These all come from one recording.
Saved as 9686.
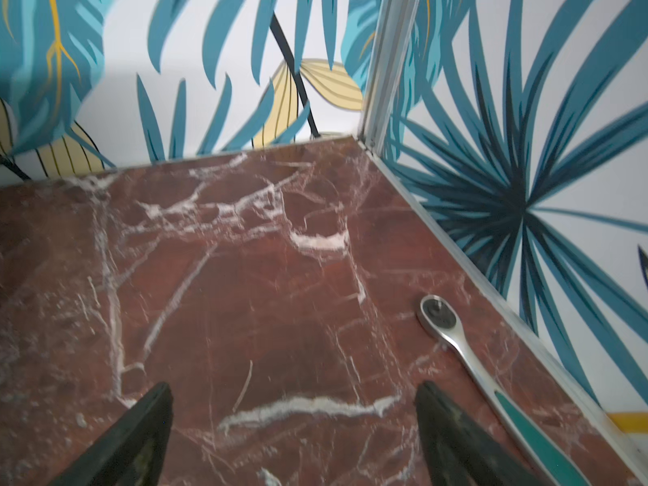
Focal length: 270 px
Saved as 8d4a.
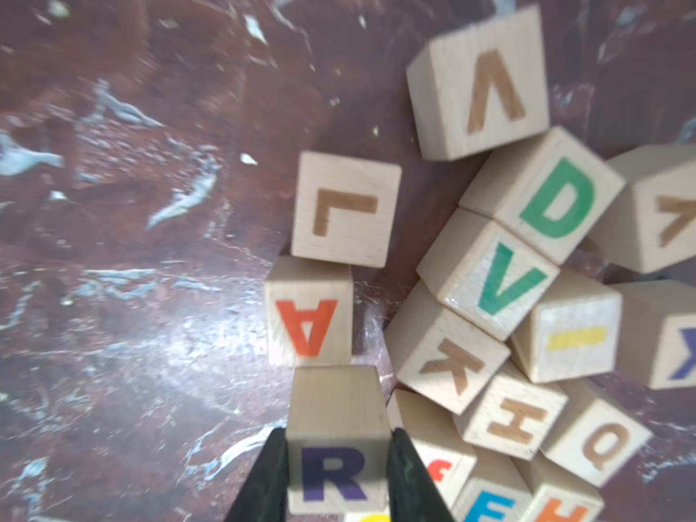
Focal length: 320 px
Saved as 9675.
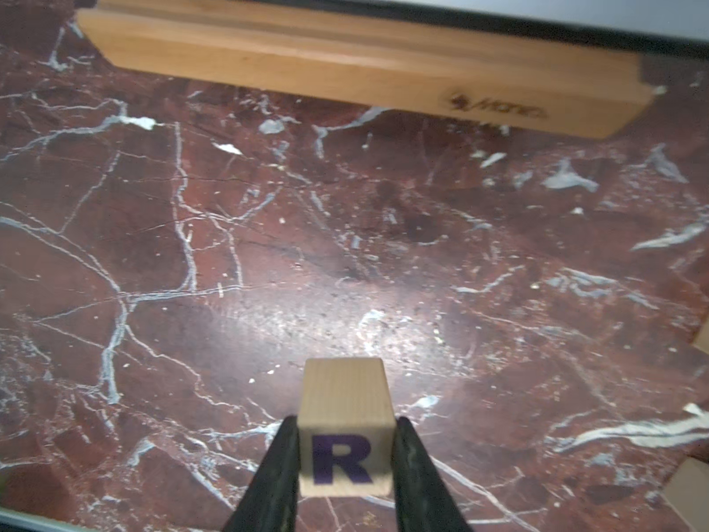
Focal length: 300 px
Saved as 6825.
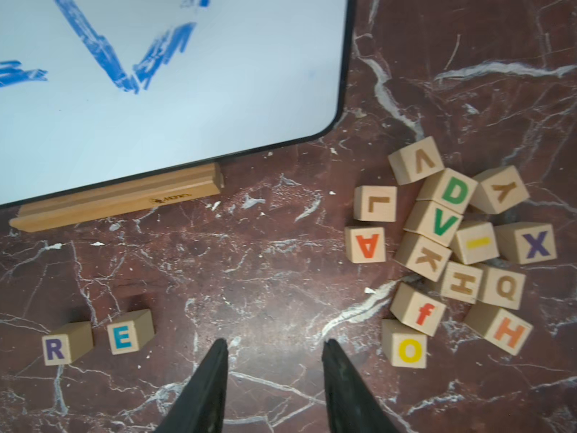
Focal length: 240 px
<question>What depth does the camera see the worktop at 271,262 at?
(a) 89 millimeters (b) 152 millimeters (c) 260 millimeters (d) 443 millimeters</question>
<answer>c</answer>
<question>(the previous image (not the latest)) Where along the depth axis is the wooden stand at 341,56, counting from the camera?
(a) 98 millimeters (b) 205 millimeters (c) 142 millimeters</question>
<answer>a</answer>
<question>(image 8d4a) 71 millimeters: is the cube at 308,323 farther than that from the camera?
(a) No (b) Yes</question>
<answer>b</answer>
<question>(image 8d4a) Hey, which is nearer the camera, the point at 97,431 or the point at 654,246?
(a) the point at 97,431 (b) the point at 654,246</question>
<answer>b</answer>
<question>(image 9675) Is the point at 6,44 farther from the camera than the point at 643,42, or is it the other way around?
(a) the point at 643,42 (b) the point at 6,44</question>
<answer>b</answer>
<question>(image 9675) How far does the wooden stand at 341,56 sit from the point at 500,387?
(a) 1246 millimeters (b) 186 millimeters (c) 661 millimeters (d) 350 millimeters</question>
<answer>b</answer>
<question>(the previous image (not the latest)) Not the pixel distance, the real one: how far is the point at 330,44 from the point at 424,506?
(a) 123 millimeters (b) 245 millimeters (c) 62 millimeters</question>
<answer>a</answer>
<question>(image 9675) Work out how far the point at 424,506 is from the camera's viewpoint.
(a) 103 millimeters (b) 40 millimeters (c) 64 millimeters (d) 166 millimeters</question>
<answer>c</answer>
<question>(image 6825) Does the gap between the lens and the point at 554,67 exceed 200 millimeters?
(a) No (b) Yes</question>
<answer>b</answer>
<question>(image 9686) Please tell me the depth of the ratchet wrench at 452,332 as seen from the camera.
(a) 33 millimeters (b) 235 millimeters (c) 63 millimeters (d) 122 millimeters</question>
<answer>b</answer>
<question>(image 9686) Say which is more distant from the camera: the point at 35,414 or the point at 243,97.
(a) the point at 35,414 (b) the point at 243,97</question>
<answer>b</answer>
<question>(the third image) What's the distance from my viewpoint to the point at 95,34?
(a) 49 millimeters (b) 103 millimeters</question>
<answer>b</answer>
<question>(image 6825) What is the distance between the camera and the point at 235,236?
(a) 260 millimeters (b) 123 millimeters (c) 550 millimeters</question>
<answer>a</answer>
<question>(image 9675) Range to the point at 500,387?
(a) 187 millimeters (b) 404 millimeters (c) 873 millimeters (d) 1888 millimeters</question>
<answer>a</answer>
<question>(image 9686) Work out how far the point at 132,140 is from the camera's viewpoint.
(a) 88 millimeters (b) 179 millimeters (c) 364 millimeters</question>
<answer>c</answer>
